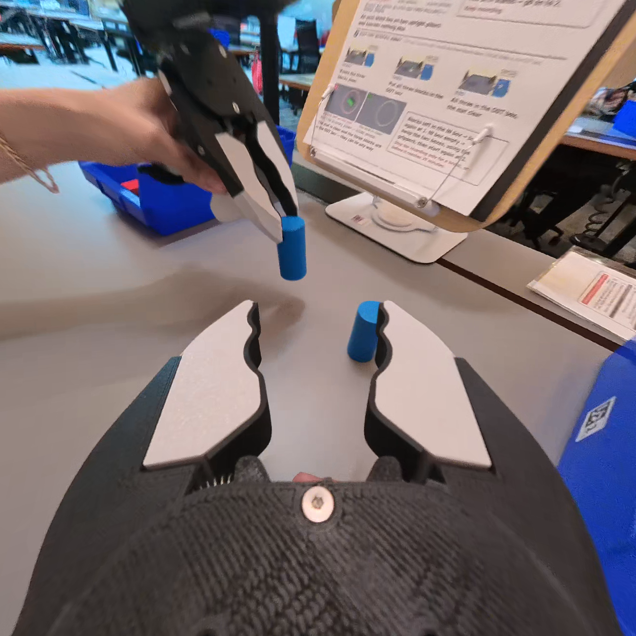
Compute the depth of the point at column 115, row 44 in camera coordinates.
about 380.6 centimetres

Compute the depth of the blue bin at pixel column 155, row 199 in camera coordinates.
about 35.8 centimetres

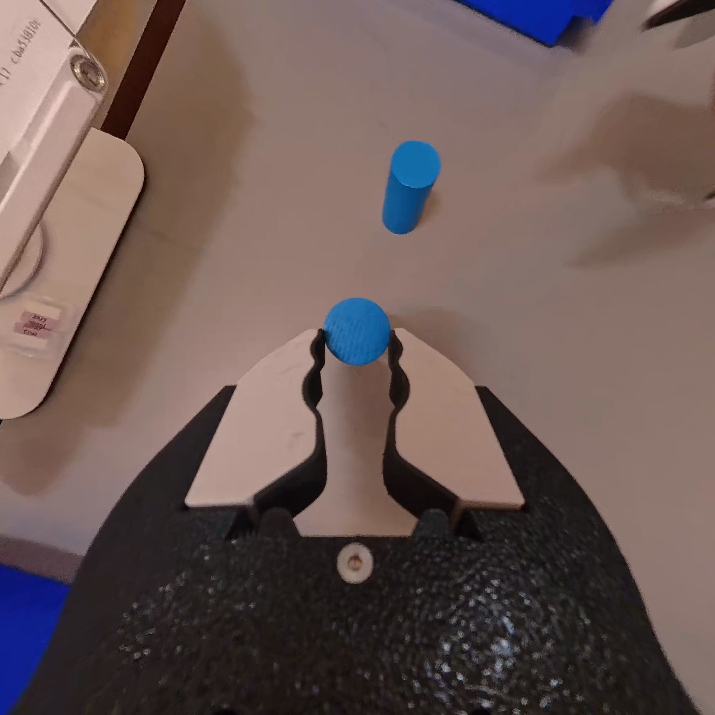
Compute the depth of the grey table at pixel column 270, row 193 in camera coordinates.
about 23.6 centimetres

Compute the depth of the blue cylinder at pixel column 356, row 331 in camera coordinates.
about 13.2 centimetres

